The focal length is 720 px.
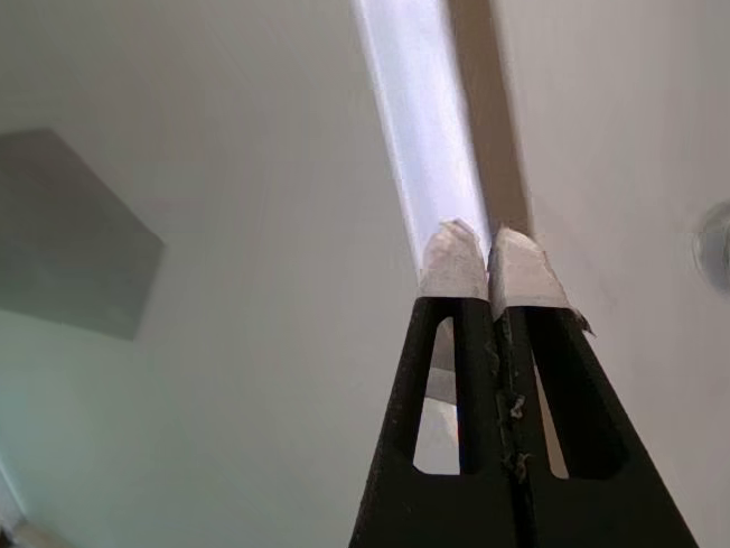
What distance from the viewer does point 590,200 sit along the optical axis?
408 millimetres

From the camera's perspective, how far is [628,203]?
398mm

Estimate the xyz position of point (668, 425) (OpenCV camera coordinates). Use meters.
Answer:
(0.193, 0.096, 0.447)

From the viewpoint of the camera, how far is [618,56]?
1.204ft

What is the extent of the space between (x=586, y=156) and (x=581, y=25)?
0.07 meters

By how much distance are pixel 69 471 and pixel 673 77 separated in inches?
20.16

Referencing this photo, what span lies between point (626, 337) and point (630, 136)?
12.7 cm

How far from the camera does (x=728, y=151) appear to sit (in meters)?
0.36

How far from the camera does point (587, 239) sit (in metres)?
0.42

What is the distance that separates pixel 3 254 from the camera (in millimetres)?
485

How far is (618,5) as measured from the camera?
1.170ft

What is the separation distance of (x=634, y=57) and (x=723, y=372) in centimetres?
19.1

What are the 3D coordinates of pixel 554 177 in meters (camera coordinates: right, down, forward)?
(0.110, -0.055, 0.413)

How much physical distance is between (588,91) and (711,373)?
0.598 ft

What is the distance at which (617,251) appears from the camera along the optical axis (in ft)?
1.36

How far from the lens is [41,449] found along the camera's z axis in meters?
0.60

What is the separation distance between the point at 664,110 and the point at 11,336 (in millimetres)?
457

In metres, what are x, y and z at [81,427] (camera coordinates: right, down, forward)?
(-0.201, 0.110, 0.538)
